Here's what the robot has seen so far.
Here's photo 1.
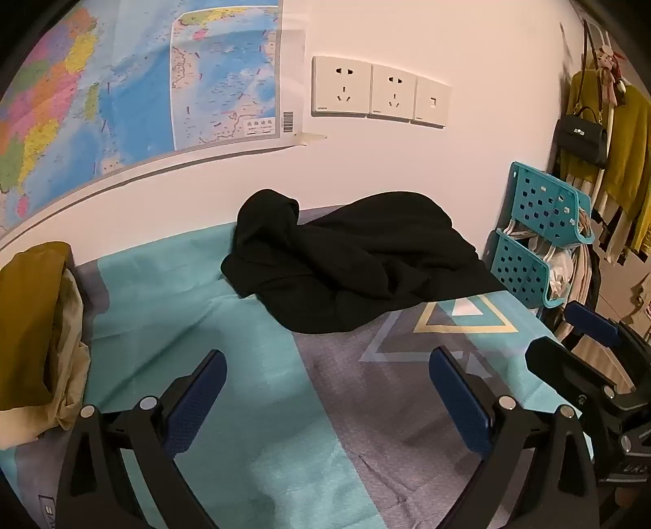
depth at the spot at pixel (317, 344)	10.0 inches
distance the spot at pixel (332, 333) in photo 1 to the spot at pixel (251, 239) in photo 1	7.4 inches
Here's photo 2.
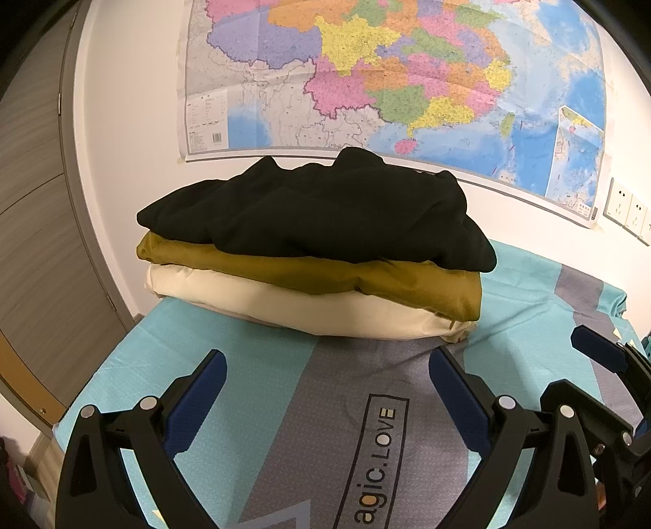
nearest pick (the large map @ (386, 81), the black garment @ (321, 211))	the black garment
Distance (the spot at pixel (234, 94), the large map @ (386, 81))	11.2 inches
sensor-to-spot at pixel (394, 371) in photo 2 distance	8.4 inches
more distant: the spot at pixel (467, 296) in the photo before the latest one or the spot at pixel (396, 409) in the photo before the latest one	the spot at pixel (467, 296) in the photo before the latest one
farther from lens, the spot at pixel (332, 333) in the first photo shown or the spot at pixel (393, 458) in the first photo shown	the spot at pixel (332, 333) in the first photo shown
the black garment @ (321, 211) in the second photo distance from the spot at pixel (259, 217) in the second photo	2.3 inches
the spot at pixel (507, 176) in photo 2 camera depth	12.2 inches
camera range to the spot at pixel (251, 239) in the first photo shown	14.0 inches
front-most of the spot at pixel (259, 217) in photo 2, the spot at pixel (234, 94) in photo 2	the spot at pixel (259, 217) in photo 2
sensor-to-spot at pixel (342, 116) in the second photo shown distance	13.8 inches
